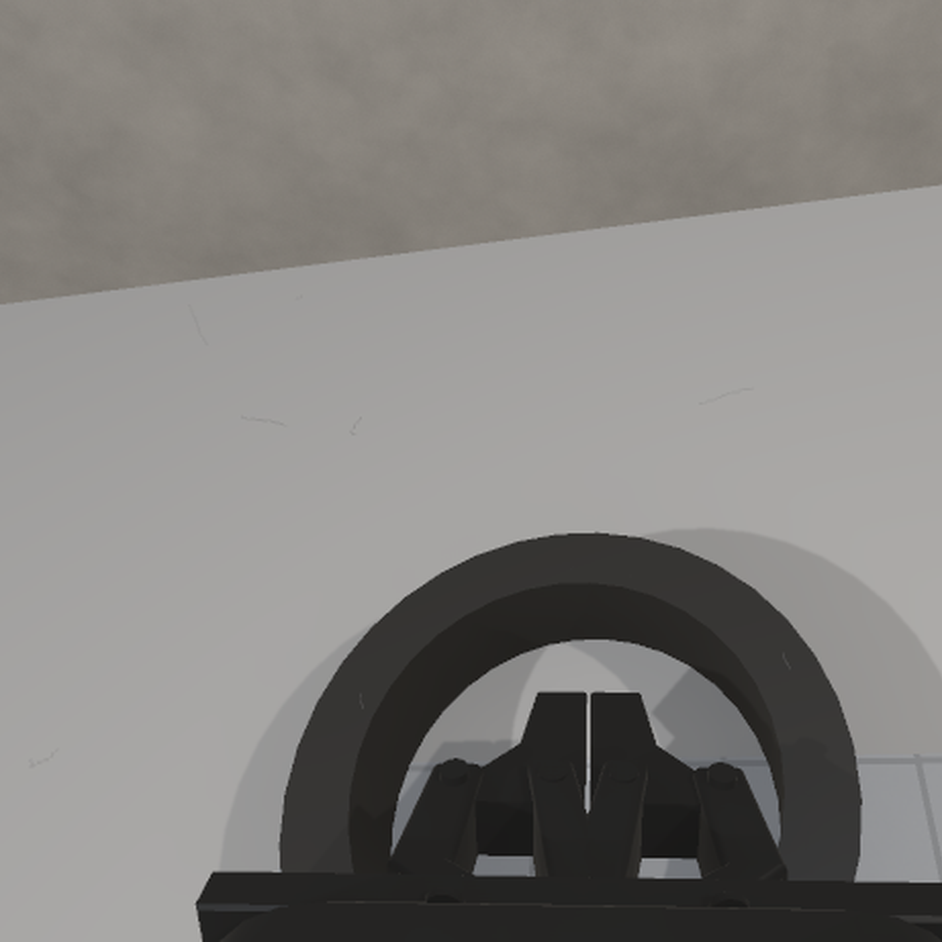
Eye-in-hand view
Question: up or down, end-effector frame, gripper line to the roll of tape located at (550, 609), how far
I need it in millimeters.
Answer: Up 6 millimetres

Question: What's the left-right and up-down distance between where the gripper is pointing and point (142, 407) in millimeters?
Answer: Left 139 millimetres, up 22 millimetres

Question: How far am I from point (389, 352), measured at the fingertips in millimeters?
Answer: Approx. 148 millimetres

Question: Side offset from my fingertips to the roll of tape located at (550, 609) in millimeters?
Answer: Left 8 millimetres

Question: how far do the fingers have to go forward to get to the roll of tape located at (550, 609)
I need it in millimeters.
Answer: Approx. 28 millimetres

